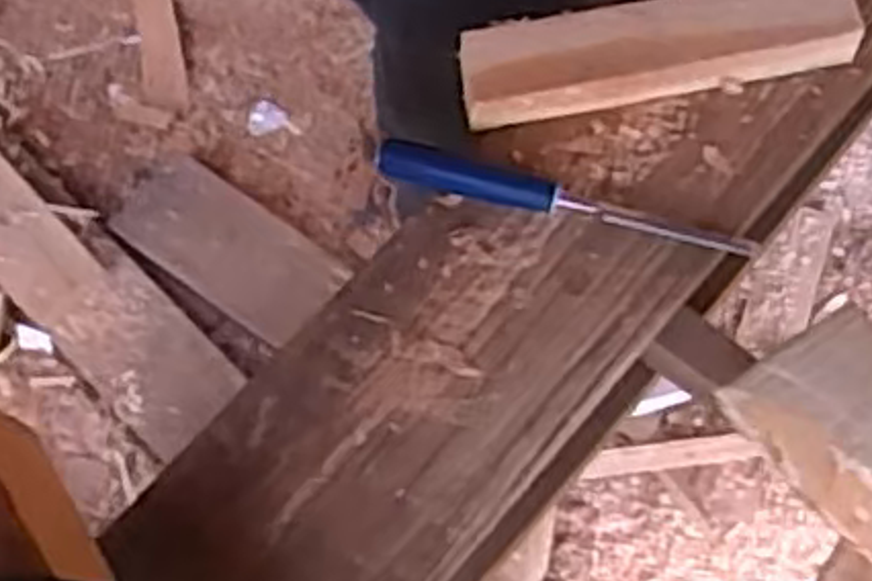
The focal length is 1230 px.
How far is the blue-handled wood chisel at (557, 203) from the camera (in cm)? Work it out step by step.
Endpoints: (376, 161), (758, 249)
Real size ≈ 23.0 cm
Apparent size = √((758 - 376)² + (249 - 161)²) = 392 px
Distance = focal length × real size / apparent size = 1230 × 23.0 / 392 = 72.2 cm
